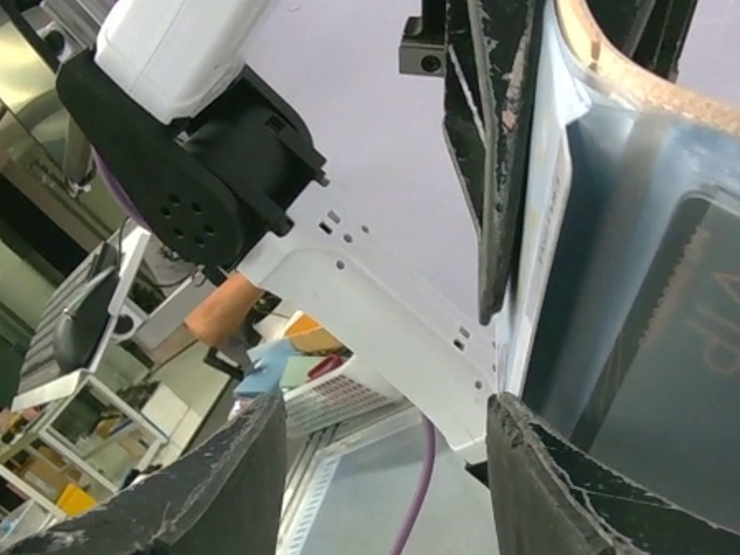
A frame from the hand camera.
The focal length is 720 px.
**Question:** What's the camera depth reading for the spot at 550,375?
**Answer:** approximately 0.142 m

**Question:** What's the camera depth reading for the spot at 390,499?
**Answer:** approximately 0.768 m

**Question:** What's the camera depth reading for the spot at 625,10?
**Answer:** approximately 0.150 m

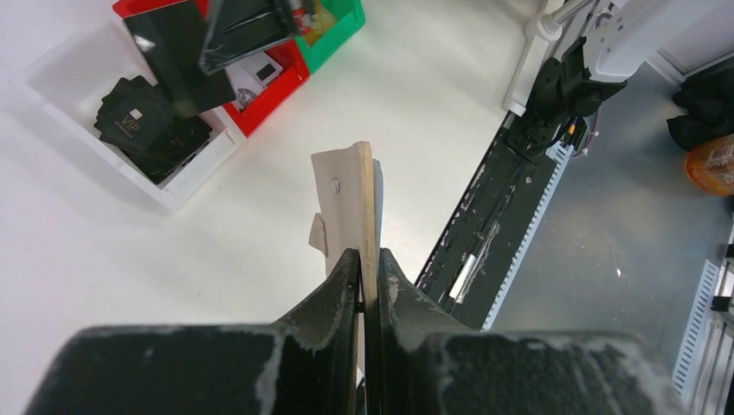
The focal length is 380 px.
**Question:** What's the camera depth reading for the spot at 554,161?
**Answer:** approximately 0.614 m

**Question:** What's the camera depth reading for the spot at 560,208?
**Answer:** approximately 0.602 m

**Question:** What's the camera depth reading for the spot at 204,53?
**Answer:** approximately 0.295 m

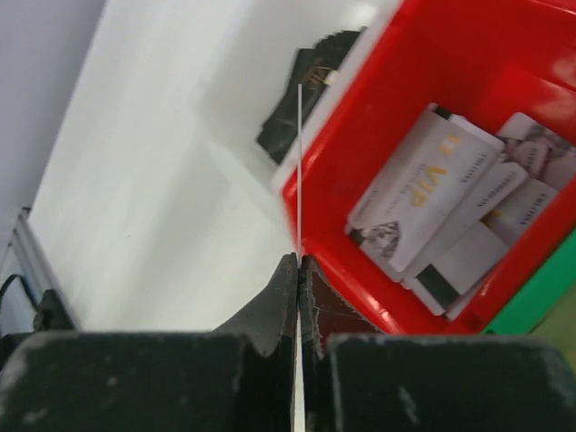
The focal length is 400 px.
**Question:** What's the camera depth reading for the spot at 298,195?
**Answer:** approximately 0.216 m

**Question:** What's the camera depth reading for the spot at 42,280?
**Answer:** approximately 0.594 m

**Question:** What's the camera depth reading for the spot at 248,225?
**Answer:** approximately 0.346 m

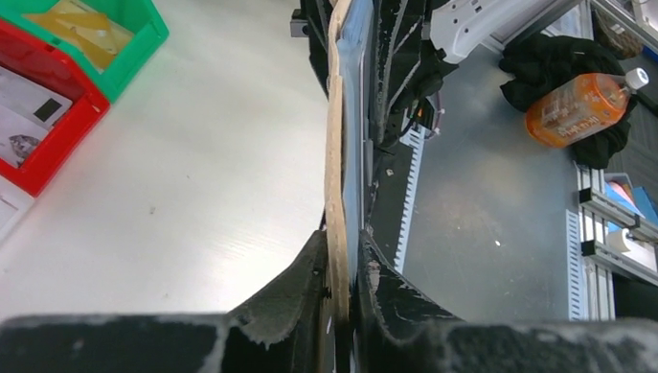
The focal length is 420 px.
**Question:** What's the camera depth reading for the spot at 495,266?
**Answer:** approximately 0.641 m

**Question:** What's the camera depth reading for the spot at 560,294?
**Answer:** approximately 0.682 m

**Question:** What's the camera depth reading for the spot at 581,249?
**Answer:** approximately 0.745 m

